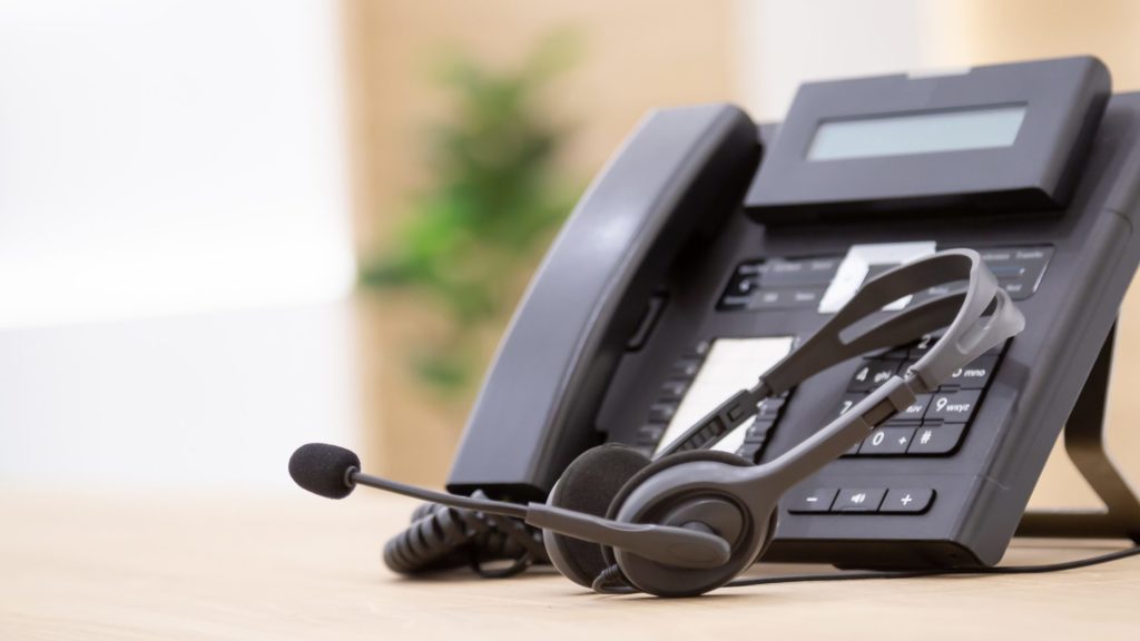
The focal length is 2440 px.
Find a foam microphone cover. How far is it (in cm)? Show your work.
Location: (323, 469)
Edges: (288, 461), (359, 469)
Size in the image = √((359 - 288)² + (469 - 461)²) = 71 px
True size ≈ 2.1 cm
Depth = focal length · true size / size in the image = 2440 · 2.1 / 71 = 72.2 cm
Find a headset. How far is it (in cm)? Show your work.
Location: (723, 489)
Edges: (306, 489), (1019, 317)
Size in the image = √((1019 - 306)² + (489 - 317)²) = 733 px
True size ≈ 22.0 cm
Depth = focal length · true size / size in the image = 2440 · 22.0 / 733 = 73.2 cm
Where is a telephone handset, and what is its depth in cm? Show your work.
Location: (599, 293)
Edges: (469, 492), (718, 105)
Size in the image = √((718 - 469)² + (492 - 105)²) = 460 px
True size ≈ 17.6 cm
Depth = focal length · true size / size in the image = 2440 · 17.6 / 460 = 93.4 cm
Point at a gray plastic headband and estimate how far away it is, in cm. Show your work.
Location: (849, 337)
Edges: (658, 454), (1003, 289)
Size in the image = √((1003 - 658)² + (454 - 289)²) = 382 px
True size ≈ 12.7 cm
Depth = focal length · true size / size in the image = 2440 · 12.7 / 382 = 81.1 cm
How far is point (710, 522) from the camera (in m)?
0.717
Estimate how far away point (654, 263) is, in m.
0.934
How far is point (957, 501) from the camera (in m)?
0.755
